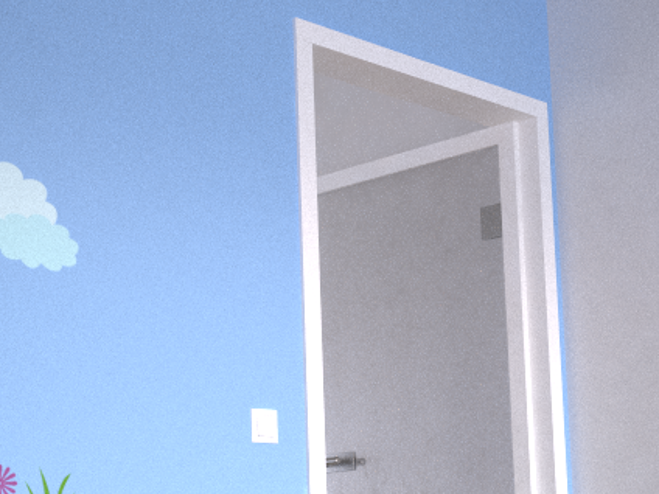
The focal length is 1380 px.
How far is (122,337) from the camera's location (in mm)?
2999

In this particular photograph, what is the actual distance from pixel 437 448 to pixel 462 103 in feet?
3.47

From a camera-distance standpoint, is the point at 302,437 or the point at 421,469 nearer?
the point at 302,437

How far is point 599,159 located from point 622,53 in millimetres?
312

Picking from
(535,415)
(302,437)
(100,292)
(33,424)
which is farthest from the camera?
(535,415)

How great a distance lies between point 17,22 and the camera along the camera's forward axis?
9.76 feet

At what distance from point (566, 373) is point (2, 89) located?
195cm

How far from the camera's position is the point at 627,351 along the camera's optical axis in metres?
3.95

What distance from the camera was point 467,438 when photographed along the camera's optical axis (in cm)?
418

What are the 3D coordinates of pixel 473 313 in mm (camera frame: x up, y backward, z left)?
(-204, -4234, -442)

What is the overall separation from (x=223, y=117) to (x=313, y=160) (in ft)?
0.94

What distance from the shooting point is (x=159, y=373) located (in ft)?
10.0

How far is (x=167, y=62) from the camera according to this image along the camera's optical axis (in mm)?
3241

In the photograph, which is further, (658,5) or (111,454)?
(658,5)

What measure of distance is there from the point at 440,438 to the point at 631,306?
732mm

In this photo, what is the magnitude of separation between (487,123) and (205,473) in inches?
64.9

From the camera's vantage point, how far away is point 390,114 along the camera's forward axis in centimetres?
479

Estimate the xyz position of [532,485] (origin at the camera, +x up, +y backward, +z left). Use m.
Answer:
(-0.70, -3.99, -0.60)

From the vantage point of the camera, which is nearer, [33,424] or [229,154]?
[33,424]

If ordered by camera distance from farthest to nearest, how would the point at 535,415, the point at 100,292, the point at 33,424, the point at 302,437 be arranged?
1. the point at 535,415
2. the point at 302,437
3. the point at 100,292
4. the point at 33,424

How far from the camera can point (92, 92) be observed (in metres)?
3.08

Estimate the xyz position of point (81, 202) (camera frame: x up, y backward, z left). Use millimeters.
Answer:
(93, -2997, 533)

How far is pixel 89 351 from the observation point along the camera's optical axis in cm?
293
